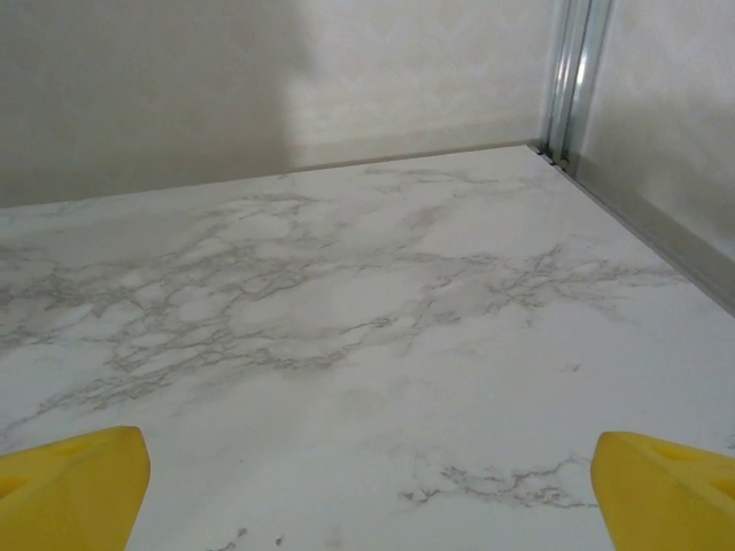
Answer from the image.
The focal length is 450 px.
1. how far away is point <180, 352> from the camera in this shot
25.7 centimetres
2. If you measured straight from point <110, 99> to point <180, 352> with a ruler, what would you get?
29.7 centimetres
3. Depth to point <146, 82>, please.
41.5 centimetres
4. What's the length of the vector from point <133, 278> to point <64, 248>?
9.0 centimetres
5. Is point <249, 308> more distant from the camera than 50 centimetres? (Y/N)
N
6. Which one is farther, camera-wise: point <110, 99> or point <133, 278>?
point <110, 99>
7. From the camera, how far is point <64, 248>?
36.0 centimetres
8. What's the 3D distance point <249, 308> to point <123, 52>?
28.6 centimetres
